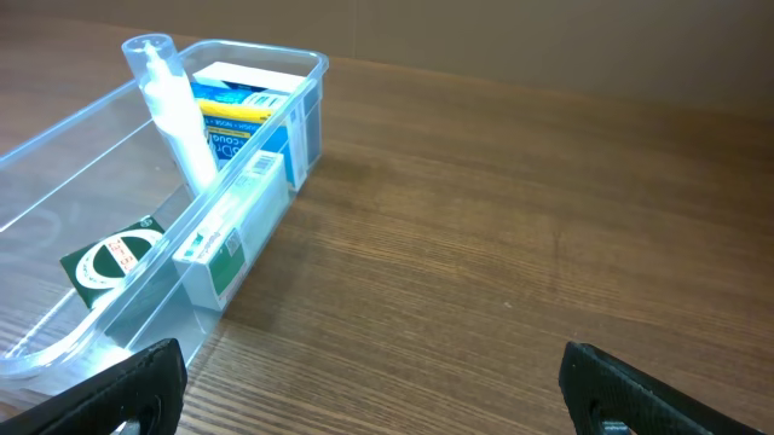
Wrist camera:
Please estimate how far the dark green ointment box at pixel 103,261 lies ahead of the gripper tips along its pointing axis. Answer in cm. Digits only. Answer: 15.1
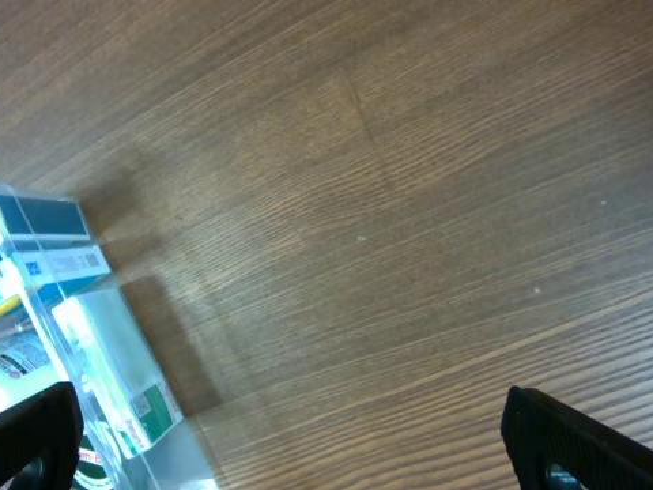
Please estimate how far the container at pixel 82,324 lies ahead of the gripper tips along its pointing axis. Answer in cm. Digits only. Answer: 18.2
